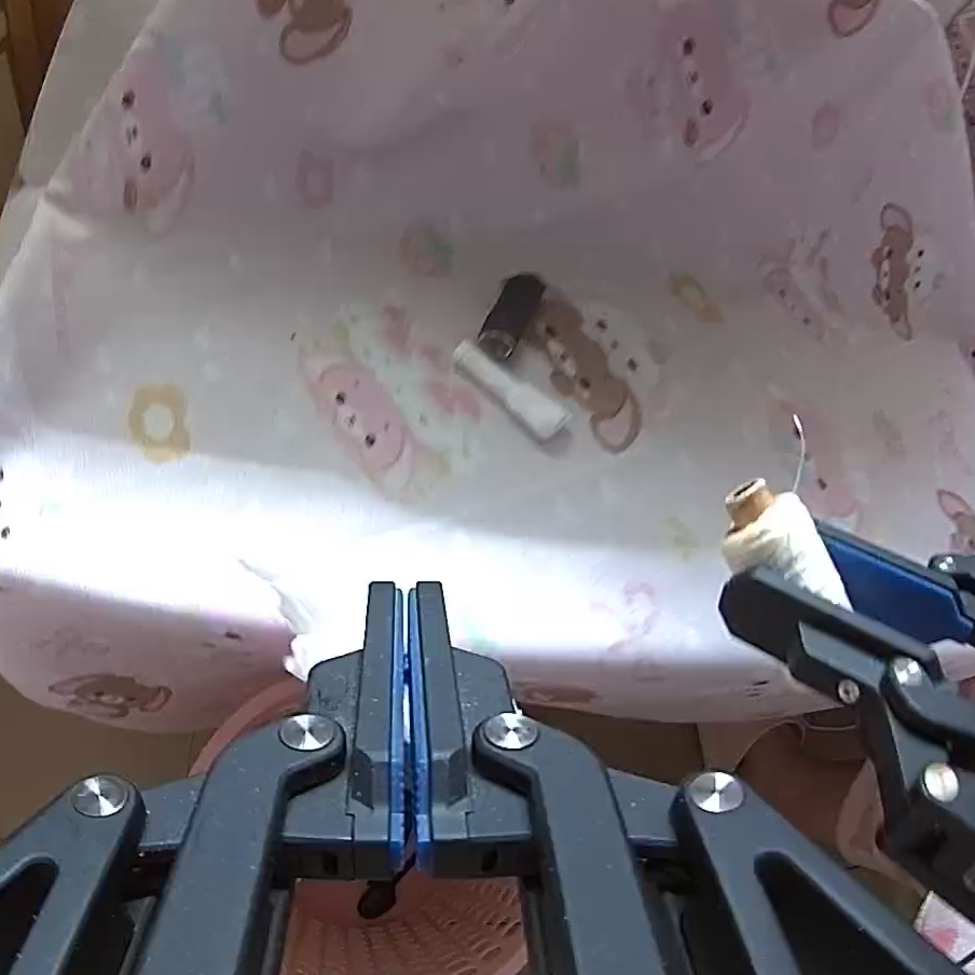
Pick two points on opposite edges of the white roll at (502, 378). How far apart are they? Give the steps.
Physical span: about 5.5 cm
Edges: (462, 342), (560, 431)
Span in the image = sqrt((560 - 462)^2 + (431 - 342)^2) = 132 px
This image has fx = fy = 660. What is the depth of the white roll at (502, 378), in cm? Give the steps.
Distance = focal length * physical span / span in the image = 660 * 5.5 / 132 = 27.5 cm
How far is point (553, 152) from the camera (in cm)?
29.0
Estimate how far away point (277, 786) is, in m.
0.069
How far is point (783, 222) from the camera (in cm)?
31.3
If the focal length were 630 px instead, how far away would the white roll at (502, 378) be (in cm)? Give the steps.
Distance = focal length * physical span / span in the image = 630 * 5.5 / 132 = 26.2 cm
